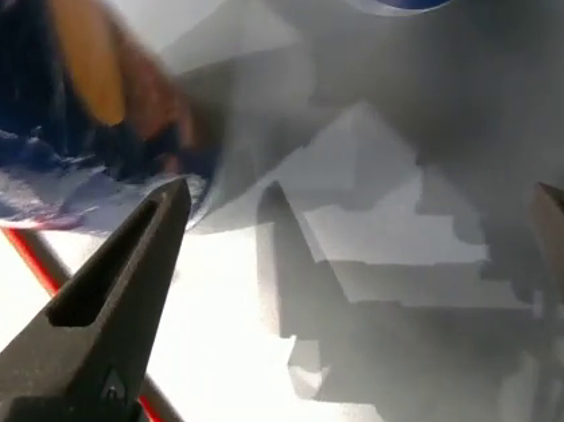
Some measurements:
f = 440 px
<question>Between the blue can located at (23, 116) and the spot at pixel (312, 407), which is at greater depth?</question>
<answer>spot at pixel (312, 407)</answer>
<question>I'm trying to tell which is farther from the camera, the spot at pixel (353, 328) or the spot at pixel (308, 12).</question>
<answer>spot at pixel (308, 12)</answer>
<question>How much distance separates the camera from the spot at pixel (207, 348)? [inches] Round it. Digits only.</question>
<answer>7</answer>
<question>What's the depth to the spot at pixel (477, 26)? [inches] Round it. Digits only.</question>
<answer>8</answer>
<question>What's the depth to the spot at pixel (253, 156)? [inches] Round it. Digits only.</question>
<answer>8</answer>
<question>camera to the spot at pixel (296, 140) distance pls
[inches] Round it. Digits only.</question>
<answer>8</answer>
